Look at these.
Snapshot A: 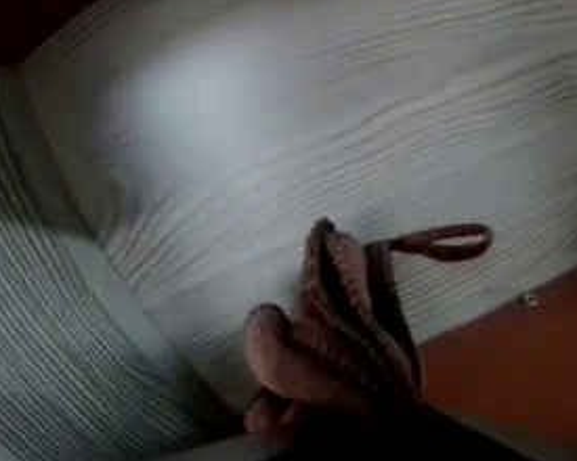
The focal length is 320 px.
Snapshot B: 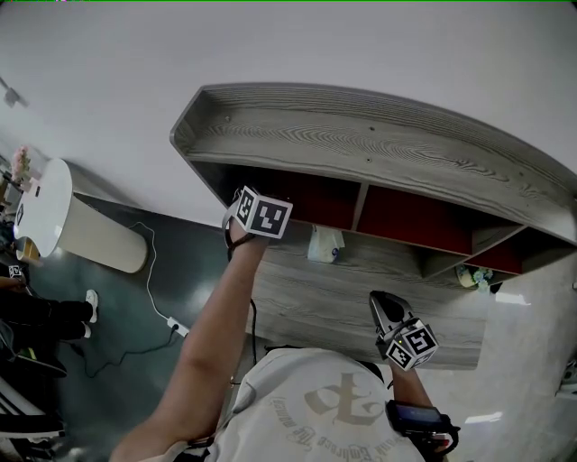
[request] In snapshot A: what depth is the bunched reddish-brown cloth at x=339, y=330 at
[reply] 9.6cm
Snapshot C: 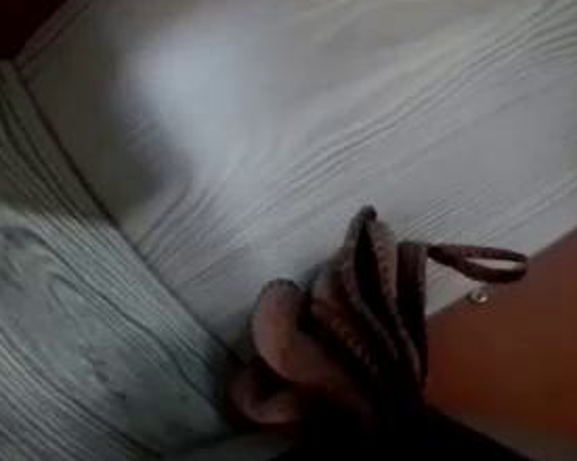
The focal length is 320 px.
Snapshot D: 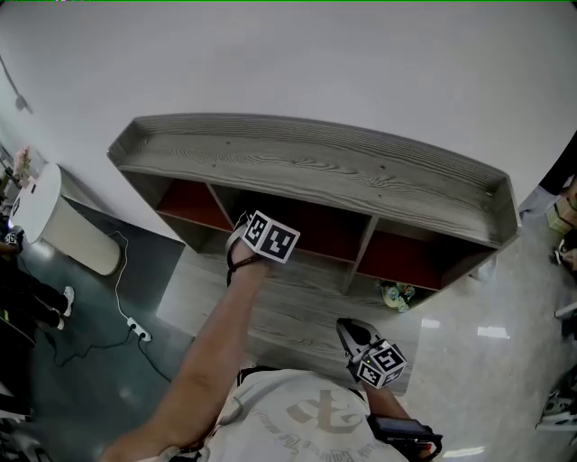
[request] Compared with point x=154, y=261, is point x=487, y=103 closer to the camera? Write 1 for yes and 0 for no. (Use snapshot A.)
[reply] 1
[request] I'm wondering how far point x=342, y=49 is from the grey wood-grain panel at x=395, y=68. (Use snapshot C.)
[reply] 2.2cm
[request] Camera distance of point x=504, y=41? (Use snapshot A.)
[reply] 9.8cm
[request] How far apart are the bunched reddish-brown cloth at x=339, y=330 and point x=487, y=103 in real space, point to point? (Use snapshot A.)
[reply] 10.7cm
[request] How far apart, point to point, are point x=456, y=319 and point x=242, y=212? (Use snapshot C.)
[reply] 11.2cm
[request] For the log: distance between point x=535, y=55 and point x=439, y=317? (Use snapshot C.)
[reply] 13.7cm
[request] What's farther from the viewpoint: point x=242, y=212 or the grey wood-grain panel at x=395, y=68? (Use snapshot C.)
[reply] point x=242, y=212
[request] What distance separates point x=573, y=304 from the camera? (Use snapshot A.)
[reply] 10.6cm
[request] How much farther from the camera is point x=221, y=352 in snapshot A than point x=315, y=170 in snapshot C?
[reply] 2.2cm
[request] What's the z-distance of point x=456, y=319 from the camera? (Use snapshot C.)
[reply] 13.6cm
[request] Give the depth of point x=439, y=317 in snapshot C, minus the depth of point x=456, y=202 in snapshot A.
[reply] 2.3cm
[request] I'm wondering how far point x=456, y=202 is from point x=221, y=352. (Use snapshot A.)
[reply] 13.0cm
